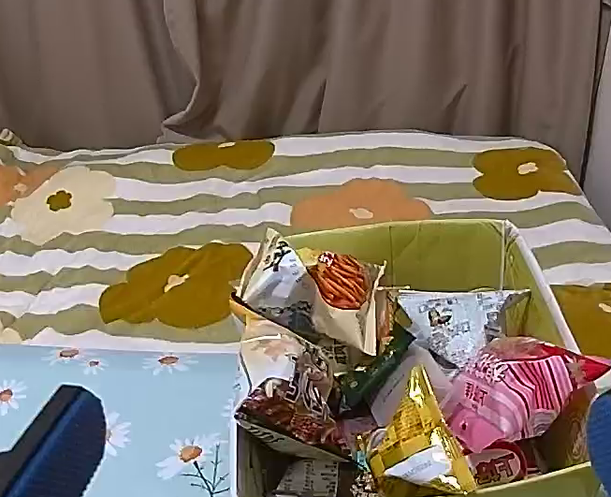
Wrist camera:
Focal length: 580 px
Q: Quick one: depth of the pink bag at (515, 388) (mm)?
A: 350 mm
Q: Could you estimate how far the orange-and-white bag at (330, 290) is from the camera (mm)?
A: 465 mm
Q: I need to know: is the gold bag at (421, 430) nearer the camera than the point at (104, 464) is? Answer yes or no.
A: Yes
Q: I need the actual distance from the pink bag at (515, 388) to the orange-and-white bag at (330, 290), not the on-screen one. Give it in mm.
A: 173 mm
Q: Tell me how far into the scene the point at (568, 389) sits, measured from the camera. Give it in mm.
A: 347 mm
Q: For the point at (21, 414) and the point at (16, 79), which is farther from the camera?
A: The point at (16, 79)
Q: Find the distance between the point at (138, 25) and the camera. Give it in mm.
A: 1500 mm
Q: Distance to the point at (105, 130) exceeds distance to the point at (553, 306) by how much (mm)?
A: 1274 mm
